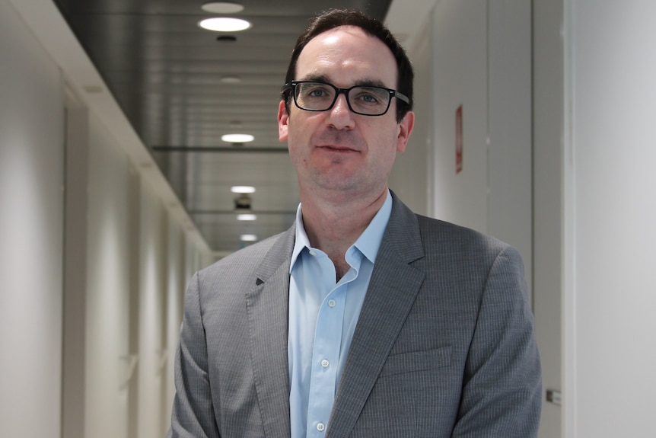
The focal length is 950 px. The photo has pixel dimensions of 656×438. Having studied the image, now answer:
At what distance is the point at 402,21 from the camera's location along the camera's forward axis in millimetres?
5461

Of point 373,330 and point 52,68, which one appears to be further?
point 52,68

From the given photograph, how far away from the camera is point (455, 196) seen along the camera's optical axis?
15.2 ft

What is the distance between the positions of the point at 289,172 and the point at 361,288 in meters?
9.23

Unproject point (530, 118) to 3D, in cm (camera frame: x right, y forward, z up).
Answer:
(85, 399, 42)

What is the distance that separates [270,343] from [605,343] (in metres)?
1.21

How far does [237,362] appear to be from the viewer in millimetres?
1729

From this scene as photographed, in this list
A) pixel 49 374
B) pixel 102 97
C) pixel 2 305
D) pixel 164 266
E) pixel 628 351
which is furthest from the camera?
pixel 164 266

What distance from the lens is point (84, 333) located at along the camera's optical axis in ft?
23.1

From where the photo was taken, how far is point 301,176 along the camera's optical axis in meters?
1.75

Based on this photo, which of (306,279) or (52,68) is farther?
(52,68)

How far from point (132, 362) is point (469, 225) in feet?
20.4

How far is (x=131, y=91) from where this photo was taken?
23.2 feet

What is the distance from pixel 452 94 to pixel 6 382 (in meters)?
2.69

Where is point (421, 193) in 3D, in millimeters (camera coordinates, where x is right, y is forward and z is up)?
(598, 6094, 166)

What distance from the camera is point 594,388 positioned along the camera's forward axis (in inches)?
104

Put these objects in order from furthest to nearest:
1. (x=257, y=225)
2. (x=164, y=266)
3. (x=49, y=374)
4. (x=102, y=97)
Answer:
(x=257, y=225), (x=164, y=266), (x=102, y=97), (x=49, y=374)

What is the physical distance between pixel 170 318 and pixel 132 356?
4744 millimetres

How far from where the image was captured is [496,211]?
393cm

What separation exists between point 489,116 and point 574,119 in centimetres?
120

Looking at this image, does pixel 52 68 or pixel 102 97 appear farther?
pixel 102 97

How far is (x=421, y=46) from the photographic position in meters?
5.96

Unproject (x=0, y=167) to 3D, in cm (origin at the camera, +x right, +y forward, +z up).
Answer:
(-164, 477, 26)
